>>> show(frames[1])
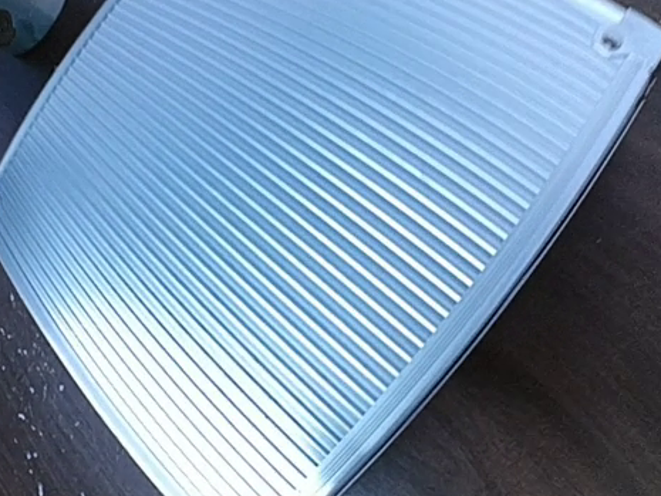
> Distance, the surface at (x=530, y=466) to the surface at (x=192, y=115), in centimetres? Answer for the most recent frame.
Approximately 17.3 centimetres
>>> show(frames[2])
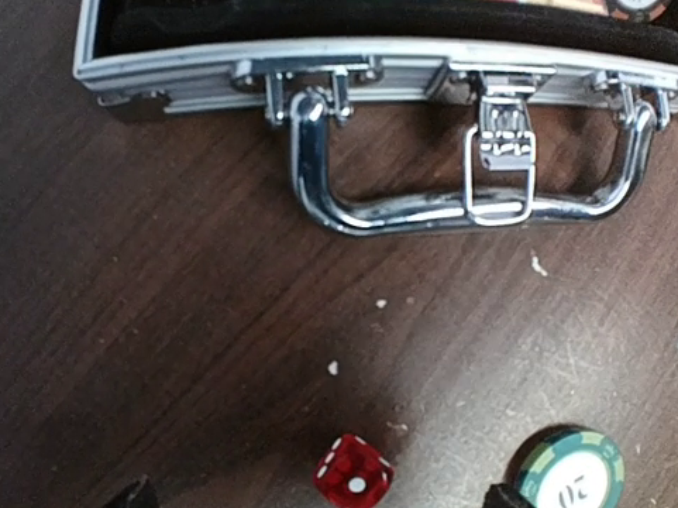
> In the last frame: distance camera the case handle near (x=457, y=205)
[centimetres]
Approximately 12.1 centimetres
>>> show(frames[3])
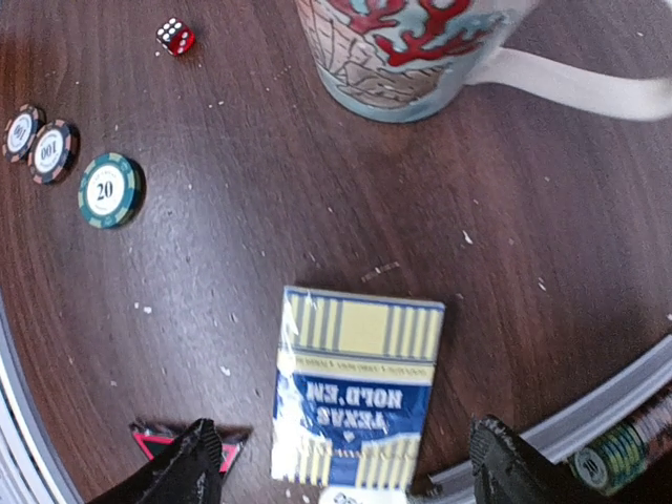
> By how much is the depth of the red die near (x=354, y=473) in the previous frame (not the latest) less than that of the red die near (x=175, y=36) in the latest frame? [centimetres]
4.1 centimetres
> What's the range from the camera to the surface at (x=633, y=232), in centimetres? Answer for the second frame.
Approximately 13.8 centimetres
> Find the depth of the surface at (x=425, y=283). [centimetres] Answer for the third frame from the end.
Approximately 11.9 centimetres
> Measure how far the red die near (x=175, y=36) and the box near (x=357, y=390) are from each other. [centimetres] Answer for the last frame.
Approximately 19.3 centimetres
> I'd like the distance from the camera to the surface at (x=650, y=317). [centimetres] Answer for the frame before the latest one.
Approximately 13.6 centimetres
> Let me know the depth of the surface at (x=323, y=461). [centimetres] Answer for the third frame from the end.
Approximately 11.8 centimetres
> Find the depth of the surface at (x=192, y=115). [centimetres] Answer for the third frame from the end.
Approximately 15.2 centimetres
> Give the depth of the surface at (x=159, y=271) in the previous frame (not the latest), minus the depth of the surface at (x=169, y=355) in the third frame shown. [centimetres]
-3.7 centimetres
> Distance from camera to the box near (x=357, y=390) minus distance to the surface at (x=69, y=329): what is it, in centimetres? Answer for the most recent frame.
Approximately -2.3 centimetres
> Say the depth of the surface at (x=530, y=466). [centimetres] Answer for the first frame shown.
Approximately 15.6 centimetres
